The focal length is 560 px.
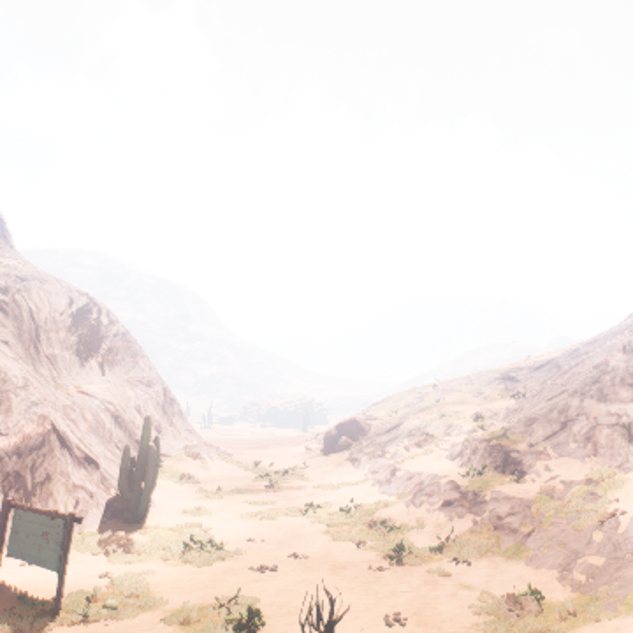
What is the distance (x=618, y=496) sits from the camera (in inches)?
770

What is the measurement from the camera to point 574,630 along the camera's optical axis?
13.9m

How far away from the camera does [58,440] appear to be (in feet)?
78.7

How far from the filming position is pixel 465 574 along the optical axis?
1851cm

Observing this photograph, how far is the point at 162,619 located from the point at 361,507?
14.7 meters

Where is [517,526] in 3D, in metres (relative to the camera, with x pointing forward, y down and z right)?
(20.63, 7.14, 7.13)

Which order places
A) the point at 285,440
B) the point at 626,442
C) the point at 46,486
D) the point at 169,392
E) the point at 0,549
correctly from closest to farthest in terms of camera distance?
the point at 0,549 → the point at 46,486 → the point at 626,442 → the point at 169,392 → the point at 285,440

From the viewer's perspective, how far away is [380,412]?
52356 millimetres

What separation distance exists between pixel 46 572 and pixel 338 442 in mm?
29697

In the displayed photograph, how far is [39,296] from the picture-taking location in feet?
123

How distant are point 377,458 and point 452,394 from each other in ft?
43.7

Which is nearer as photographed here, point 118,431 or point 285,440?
point 118,431

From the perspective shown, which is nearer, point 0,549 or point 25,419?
point 0,549

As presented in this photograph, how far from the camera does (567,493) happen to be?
21.3m

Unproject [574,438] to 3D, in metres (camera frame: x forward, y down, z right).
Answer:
(26.12, 5.40, 11.86)

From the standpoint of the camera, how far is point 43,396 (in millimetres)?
25293

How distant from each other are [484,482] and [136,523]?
46.9 feet

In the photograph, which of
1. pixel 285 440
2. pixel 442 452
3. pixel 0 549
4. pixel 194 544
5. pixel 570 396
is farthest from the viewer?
pixel 285 440

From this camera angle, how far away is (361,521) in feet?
84.6

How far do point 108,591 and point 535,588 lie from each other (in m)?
11.3

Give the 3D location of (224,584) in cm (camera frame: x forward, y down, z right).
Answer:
(1762, 736, -249)

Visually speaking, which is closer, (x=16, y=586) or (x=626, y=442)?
(x=16, y=586)

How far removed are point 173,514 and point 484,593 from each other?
49.0 feet
